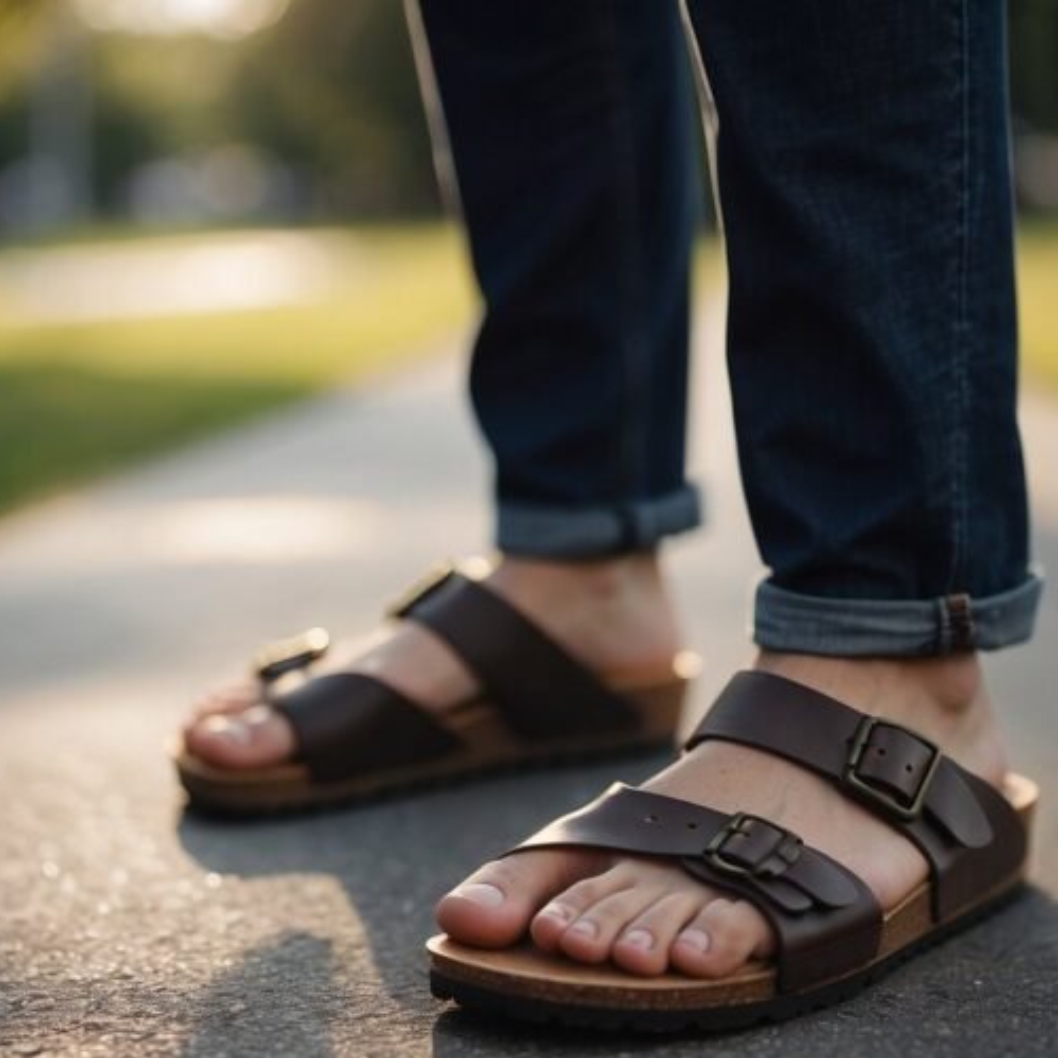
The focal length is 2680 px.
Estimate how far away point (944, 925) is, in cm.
116.2
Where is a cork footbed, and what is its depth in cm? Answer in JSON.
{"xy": [675, 991], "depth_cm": 106.1}
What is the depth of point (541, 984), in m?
1.062
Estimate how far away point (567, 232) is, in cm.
137.7
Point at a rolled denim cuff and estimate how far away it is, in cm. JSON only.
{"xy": [895, 622], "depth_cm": 116.1}
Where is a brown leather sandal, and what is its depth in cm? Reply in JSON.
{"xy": [770, 876], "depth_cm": 109.6}
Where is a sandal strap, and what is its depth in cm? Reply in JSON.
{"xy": [745, 872], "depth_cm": 109.5}
